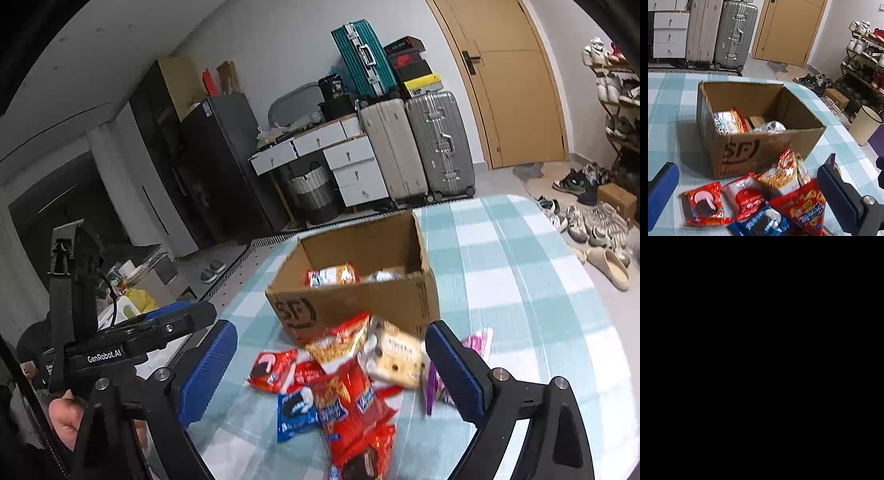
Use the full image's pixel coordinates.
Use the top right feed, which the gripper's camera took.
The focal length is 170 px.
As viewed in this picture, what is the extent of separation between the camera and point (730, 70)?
166.7 centimetres

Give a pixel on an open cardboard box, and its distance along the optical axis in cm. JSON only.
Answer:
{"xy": [769, 146], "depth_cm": 24.8}

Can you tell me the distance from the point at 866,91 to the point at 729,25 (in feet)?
5.00

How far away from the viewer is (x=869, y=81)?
1368mm

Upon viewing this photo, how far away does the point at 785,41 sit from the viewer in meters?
2.19

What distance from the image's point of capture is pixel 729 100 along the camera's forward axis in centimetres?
34.6

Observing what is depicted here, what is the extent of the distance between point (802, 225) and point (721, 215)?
113 mm

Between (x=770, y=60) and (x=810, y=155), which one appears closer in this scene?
(x=810, y=155)

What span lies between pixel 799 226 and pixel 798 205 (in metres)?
0.03

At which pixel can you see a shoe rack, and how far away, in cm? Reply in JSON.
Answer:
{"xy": [876, 63], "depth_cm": 122.0}

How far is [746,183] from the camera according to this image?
0.25m

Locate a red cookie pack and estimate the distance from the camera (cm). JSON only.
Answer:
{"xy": [704, 206], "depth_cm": 19.2}

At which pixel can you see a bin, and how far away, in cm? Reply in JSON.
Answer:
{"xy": [867, 125], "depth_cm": 118.7}

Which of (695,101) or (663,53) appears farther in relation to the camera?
(663,53)

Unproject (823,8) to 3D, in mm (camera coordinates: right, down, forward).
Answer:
(895, -1608, 1990)

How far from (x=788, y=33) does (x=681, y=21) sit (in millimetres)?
1469

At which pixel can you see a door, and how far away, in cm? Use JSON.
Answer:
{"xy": [795, 3], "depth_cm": 184.3}

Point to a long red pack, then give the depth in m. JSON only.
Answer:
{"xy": [806, 214], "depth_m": 0.198}

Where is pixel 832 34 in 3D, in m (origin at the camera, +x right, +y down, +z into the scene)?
(0.977, -1.179, 2.044)

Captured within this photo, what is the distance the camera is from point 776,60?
7.685 ft

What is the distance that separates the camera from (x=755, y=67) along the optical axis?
1971 millimetres

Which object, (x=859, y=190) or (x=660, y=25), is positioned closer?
(x=859, y=190)

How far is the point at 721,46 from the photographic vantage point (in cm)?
148.8
